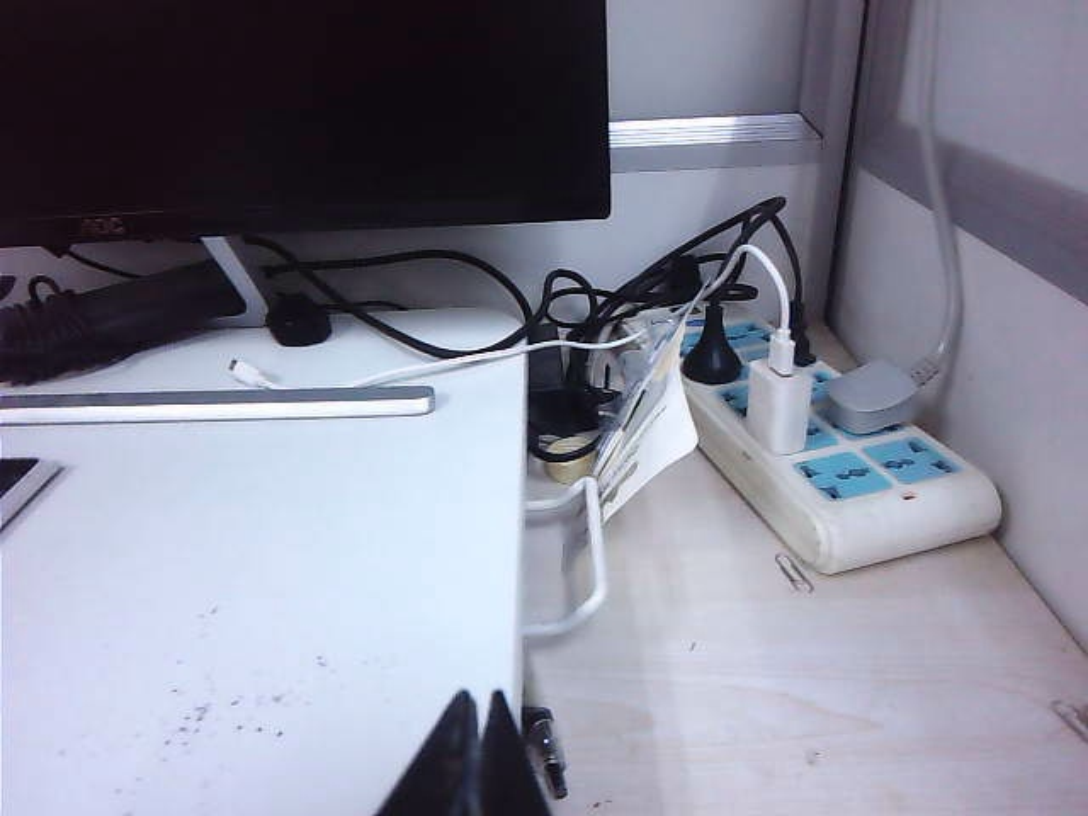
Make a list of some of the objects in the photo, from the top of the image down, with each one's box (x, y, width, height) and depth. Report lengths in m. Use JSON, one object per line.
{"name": "black computer monitor", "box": [0, 0, 609, 248], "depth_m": 0.382}
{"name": "gray metal bar", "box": [610, 112, 211, 61], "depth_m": 0.555}
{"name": "white usb cable", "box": [716, 245, 78, 132], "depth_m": 0.377}
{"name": "black power plug", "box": [682, 301, 61, 83], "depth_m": 0.472}
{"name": "white power strip", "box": [685, 314, 316, 259], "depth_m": 0.358}
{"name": "white paper tag", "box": [595, 321, 102, 201], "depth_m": 0.342}
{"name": "white usb cable", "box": [228, 332, 415, 57], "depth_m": 0.431}
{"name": "gray power plug", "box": [826, 360, 92, 75], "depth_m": 0.416}
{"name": "tape roll", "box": [544, 435, 53, 49], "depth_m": 0.422}
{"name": "silver paper clip", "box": [775, 552, 39, 41], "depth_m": 0.361}

